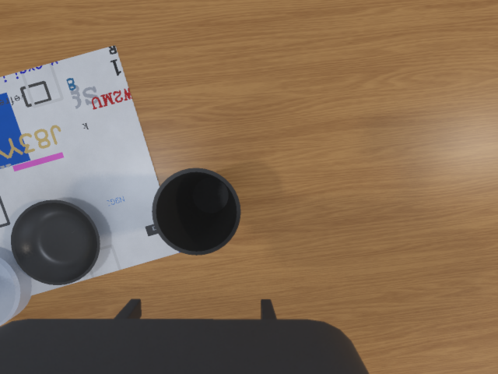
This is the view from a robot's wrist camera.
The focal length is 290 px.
(1) Along the hand's up/down axis, how far is the cup from the gripper's pointing line (centimetres)? Use a full sentence.
Solution: In the gripper's frame, the cup sits relative to its pointing line, up or down, at 0.6 centimeters up.
(2) Would the bowl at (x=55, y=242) remain out ahead of the end effector after it moves 8 centimeters forward? True or false?
Solution: True
(3) Sideways distance, fingertips to the bowl (centimetres)? Use a full sentence.
Solution: To be in line with the bowl, the fingertips should slide 19.0 centimeters to the left.
(4) The gripper should point straight at the point at (x=199, y=105). How far must it move in each in-plane direction (centimetres)? Use a full sentence.
Solution: The end effector points straight at the point at (x=199, y=105) after shifting 3.0 centimeters to the left and 12.1 centimeters up.
